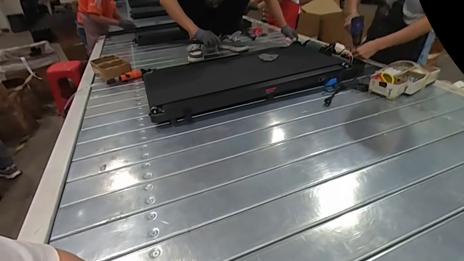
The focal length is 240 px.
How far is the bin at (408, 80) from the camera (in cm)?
110.8
